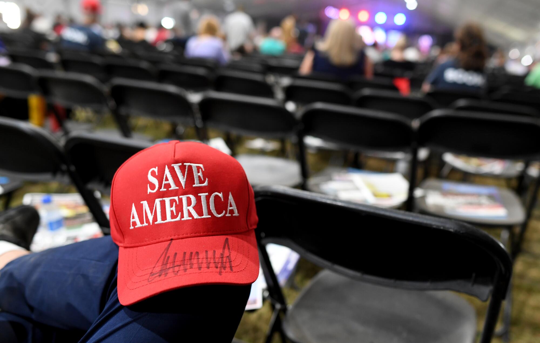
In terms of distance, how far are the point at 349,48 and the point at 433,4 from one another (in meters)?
18.9

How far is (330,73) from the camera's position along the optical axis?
3549 millimetres

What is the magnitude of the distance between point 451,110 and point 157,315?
1887 millimetres

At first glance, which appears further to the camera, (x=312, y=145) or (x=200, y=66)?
(x=200, y=66)

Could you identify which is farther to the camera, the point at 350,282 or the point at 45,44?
the point at 45,44

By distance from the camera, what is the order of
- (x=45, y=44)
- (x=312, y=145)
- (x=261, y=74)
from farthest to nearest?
(x=45, y=44) → (x=261, y=74) → (x=312, y=145)

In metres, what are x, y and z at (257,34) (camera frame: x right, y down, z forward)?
(-0.57, -6.53, 17.25)

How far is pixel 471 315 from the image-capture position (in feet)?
3.37

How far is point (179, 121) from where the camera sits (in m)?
2.16

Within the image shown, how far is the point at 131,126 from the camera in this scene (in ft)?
13.1

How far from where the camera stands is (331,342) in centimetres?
95

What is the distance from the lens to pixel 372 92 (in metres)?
2.27

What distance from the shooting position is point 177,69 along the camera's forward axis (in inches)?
121

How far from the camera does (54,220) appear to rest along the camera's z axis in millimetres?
1502

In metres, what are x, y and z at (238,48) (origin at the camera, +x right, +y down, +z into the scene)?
(-0.60, -2.35, 6.91)

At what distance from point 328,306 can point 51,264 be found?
738mm

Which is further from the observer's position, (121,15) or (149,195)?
(121,15)

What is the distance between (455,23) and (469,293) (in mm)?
25303

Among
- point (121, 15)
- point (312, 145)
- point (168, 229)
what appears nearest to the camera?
point (168, 229)

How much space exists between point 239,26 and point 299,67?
293cm

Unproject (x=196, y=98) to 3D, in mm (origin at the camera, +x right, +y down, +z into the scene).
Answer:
(-662, -654, 3234)

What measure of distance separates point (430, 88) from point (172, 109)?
2.51m

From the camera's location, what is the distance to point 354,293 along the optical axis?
1.13 meters
